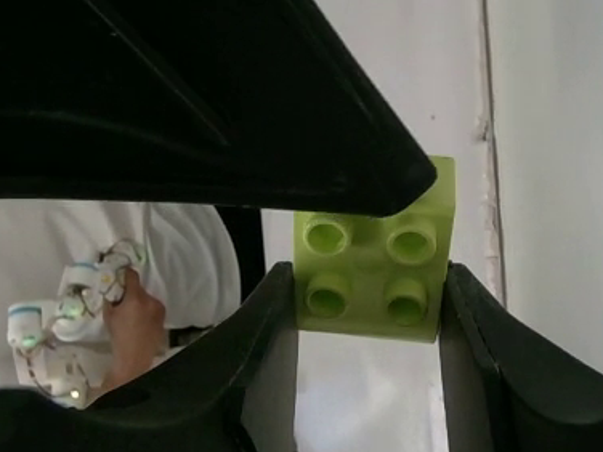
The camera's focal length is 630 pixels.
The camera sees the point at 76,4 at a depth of 9 cm.
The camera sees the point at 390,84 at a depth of 44 cm.
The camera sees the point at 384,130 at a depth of 11 cm.
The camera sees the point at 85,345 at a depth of 108 cm.
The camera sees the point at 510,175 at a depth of 32 cm.
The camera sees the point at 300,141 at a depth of 10 cm.
